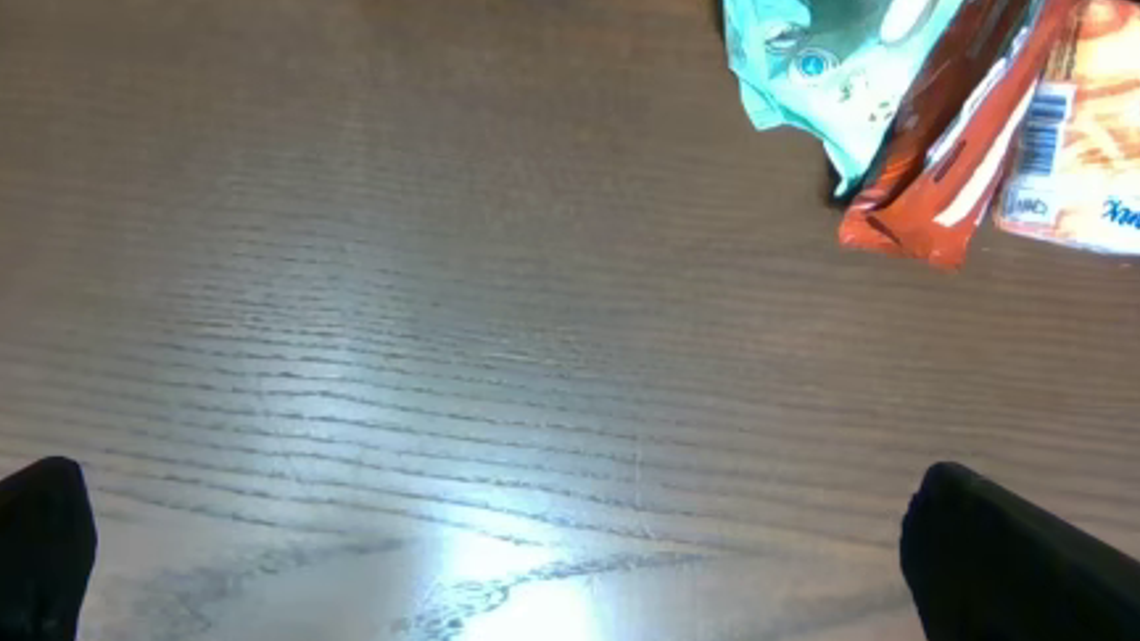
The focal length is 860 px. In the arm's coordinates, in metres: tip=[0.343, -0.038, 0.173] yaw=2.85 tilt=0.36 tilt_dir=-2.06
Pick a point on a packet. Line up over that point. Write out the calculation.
Packet: pixel (1122, 130)
Going straight down, the gripper lands at: (448, 253)
Offset right in the picture ≈ 0.198 m
Offset up in the picture ≈ 0.042 m
Picture right, in the arm's axes = (cos(yaw), sin(yaw)) = (cos(2.85), sin(2.85)) = (-0.958, 0.287)
Picture up, in the arm's axes = (-sin(yaw), cos(yaw)) = (-0.287, -0.958)
Move = offset right · picture right + offset up · picture up = 0.198 · (-0.958, 0.287) + 0.042 · (-0.287, -0.958) = (-0.202, 0.017) m
Goal = tip + move = (0.343, -0.038) + (-0.202, 0.017) = (0.141, -0.021) m
Distance to move = √((-0.202)² + 0.017²) = 0.203 m
Already lined up (within 0.02 m)? 0.203 ≥ 0.02, so no
